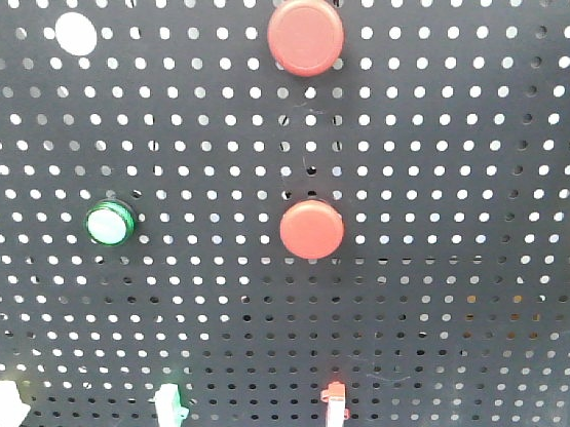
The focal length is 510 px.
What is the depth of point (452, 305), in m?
0.355
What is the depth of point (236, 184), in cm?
31.6
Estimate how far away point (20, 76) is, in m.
0.287
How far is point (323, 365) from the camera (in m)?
0.380
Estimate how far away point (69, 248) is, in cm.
33.9
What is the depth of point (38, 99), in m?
0.294
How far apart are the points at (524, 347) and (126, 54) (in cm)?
32.8
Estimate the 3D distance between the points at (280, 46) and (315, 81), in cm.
3.6
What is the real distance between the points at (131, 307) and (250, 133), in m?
0.155
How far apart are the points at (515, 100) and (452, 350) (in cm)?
18.2
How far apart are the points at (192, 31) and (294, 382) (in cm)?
25.2
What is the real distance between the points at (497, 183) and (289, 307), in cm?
16.2
